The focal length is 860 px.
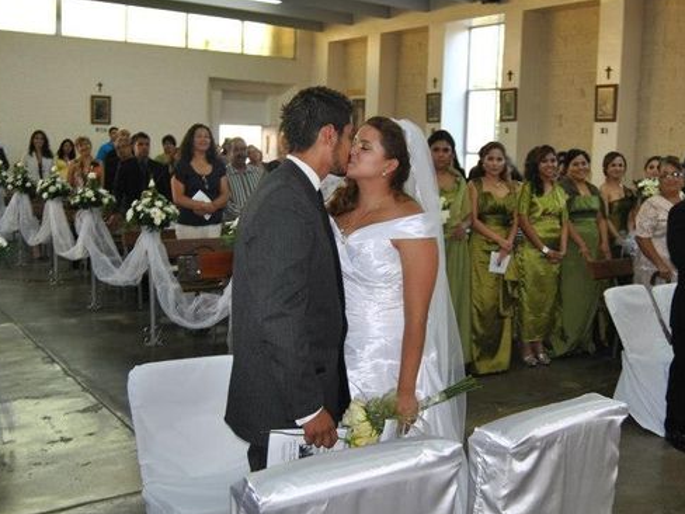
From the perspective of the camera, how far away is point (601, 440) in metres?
2.16

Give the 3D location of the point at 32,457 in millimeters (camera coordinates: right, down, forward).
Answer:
(-1582, 1024, 4479)

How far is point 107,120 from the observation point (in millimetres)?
18714

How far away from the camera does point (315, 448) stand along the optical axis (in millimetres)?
2467

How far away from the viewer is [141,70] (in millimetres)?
18869

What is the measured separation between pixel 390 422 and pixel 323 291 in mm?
590

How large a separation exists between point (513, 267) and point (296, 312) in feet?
15.0

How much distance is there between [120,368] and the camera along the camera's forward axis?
6286 mm

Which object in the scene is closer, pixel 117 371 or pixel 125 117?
pixel 117 371

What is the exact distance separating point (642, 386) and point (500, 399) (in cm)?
101

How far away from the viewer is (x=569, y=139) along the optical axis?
48.7 ft

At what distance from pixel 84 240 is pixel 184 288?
1.95 metres

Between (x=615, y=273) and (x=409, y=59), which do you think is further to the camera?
(x=409, y=59)

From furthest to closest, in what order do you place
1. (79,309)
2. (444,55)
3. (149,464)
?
(444,55)
(79,309)
(149,464)

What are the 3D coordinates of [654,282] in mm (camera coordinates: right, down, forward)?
(2292, 191, 6207)

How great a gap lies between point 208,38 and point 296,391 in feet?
60.5

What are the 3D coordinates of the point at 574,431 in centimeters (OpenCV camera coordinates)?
(57, 43, 207)

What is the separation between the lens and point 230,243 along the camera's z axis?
6693 millimetres

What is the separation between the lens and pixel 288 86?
2076cm

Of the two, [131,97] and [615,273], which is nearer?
[615,273]

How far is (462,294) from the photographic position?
638 cm

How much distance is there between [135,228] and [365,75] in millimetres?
12807

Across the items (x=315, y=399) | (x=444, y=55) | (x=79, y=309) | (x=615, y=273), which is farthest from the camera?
(x=444, y=55)
